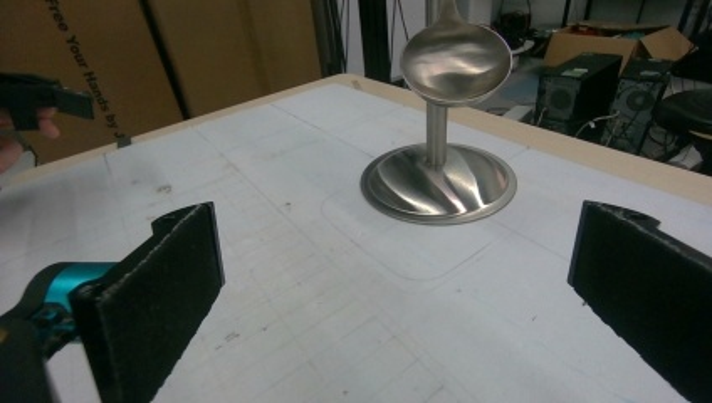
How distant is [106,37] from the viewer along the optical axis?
1.47 meters

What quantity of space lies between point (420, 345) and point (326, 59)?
1.95m

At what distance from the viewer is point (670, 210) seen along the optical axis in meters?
0.28

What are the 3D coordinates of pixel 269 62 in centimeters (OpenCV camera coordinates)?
(-42.5, -68.2, 179.8)

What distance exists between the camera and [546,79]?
149.9 cm

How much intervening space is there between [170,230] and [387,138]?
1.271 feet

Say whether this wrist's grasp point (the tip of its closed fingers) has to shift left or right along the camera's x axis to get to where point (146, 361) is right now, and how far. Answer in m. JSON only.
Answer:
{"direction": "left", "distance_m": 0.044}

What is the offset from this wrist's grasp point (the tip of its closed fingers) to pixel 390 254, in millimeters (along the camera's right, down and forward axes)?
(17, 33, 161)

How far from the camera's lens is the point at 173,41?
1556 mm

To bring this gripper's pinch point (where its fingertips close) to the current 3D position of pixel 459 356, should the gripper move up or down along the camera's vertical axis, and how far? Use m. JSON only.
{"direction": "down", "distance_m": 0.079}

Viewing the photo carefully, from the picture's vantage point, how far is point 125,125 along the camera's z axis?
64.46 inches

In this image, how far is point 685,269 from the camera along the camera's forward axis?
63 mm

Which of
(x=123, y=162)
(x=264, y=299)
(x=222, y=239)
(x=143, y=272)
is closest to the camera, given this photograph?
(x=143, y=272)

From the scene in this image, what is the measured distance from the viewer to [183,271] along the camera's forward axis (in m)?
0.07

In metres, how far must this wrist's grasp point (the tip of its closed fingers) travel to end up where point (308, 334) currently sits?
0.14

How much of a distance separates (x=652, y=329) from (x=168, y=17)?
6.059ft

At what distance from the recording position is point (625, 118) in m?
1.45

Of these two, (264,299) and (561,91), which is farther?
(561,91)

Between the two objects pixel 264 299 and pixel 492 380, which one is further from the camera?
pixel 264 299

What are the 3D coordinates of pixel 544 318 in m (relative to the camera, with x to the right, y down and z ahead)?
(0.111, 0.069, 0.212)

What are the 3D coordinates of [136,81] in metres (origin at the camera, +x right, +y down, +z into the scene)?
(-0.958, -0.525, 1.589)

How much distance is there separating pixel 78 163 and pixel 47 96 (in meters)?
0.17

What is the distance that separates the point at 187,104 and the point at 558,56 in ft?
7.41

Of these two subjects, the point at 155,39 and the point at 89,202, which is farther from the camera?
the point at 155,39

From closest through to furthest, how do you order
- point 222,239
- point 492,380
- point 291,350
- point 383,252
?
point 492,380, point 291,350, point 383,252, point 222,239

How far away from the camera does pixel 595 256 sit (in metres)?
0.08

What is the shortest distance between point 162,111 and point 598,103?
76.01 inches
